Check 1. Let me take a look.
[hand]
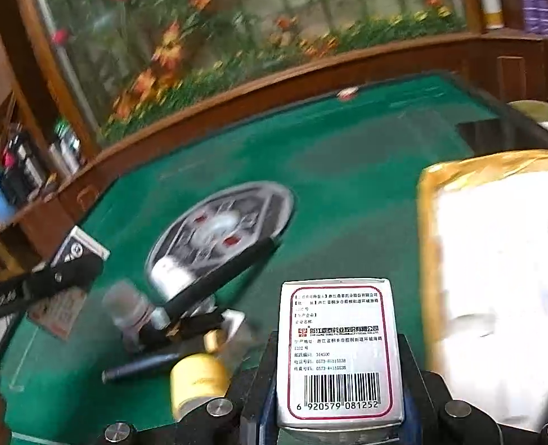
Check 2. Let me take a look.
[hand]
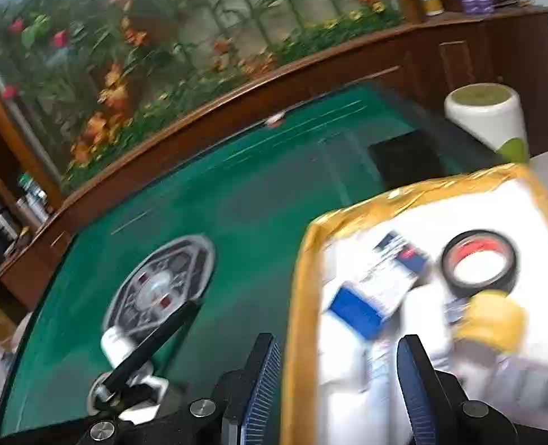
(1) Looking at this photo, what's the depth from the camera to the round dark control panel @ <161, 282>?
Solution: 429mm
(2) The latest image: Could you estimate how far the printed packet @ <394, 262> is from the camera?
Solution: 209mm
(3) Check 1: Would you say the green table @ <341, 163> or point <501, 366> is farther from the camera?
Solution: the green table @ <341, 163>
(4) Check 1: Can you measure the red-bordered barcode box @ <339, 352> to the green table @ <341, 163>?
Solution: 353mm
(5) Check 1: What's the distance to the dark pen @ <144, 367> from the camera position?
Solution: 232mm
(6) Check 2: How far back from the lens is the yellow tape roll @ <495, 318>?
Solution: 156mm
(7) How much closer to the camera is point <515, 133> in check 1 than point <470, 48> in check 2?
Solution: 751mm
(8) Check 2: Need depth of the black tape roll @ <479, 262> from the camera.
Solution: 216mm
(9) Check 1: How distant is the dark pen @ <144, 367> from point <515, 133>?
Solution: 461mm
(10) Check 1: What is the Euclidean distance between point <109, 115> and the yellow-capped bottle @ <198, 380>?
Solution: 1572mm
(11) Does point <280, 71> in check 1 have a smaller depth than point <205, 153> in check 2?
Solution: no
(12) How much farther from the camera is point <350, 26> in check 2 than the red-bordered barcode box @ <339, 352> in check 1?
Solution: 1136mm
